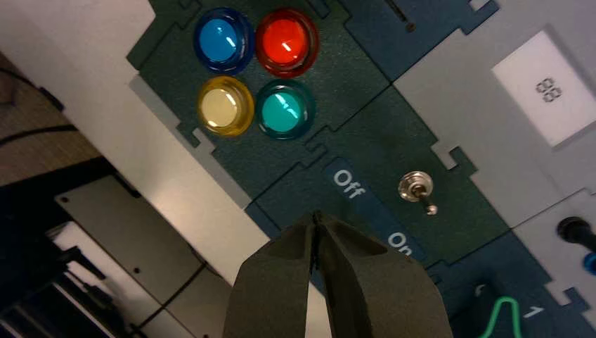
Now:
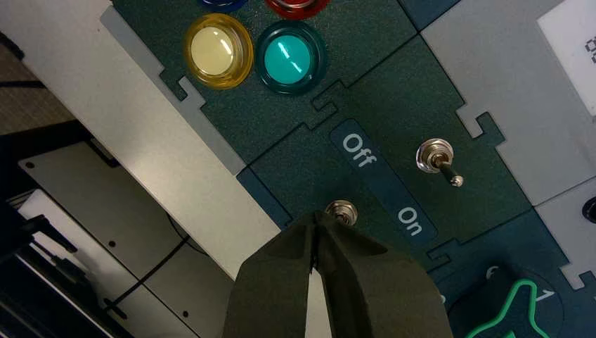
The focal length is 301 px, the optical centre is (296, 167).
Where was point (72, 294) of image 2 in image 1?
[101, 319]
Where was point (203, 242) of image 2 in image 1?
[219, 267]
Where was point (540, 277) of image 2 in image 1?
[527, 294]
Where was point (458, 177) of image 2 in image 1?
[432, 206]
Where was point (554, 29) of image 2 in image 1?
[507, 76]
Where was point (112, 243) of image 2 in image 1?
[136, 270]
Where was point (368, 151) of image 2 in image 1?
[357, 184]
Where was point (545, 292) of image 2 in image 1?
[533, 309]
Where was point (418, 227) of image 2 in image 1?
[408, 250]
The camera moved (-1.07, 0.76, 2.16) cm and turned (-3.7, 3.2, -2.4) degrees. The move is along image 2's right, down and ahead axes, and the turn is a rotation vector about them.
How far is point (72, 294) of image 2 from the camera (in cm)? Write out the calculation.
Match in image 1: (101, 319)
Lens distortion: small
Corrected for the turn = (101, 319) rotated by (3.7, -3.2, 2.4) degrees = (77, 292)
Disparity in x = 77 - 72 = 5 px, too small to triangulate
Estimated depth ≈ 30.5 cm
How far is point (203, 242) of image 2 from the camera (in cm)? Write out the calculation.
Match in image 1: (219, 267)
Lens distortion: small
Corrected for the turn = (219, 267) rotated by (3.7, -3.2, 2.4) degrees = (199, 244)
Disparity in x = 199 - 203 = -4 px, too small to triangulate
Estimated depth ≈ 27.7 cm
